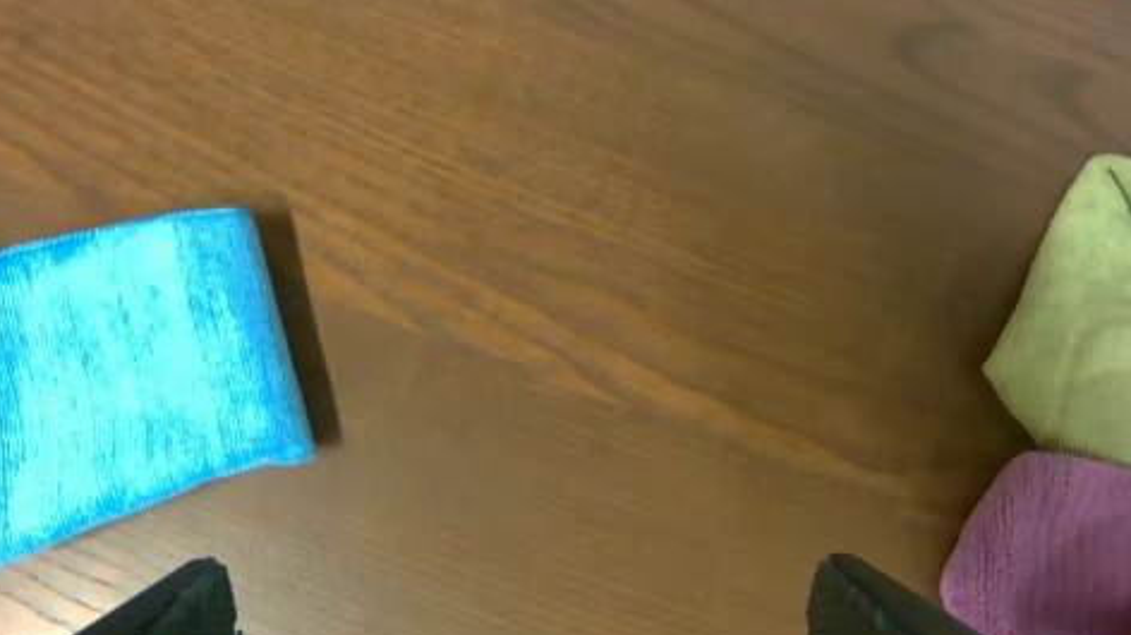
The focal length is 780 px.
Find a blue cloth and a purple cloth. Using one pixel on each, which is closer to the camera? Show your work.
Blue cloth: at (99, 389), depth ≈ 31.9 cm
Purple cloth: at (1110, 573), depth ≈ 35.1 cm
Depths: 31.9 < 35.1
Closer to the camera: blue cloth
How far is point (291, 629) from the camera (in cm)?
33.9
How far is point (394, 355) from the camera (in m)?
0.372
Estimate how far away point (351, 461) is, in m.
0.359
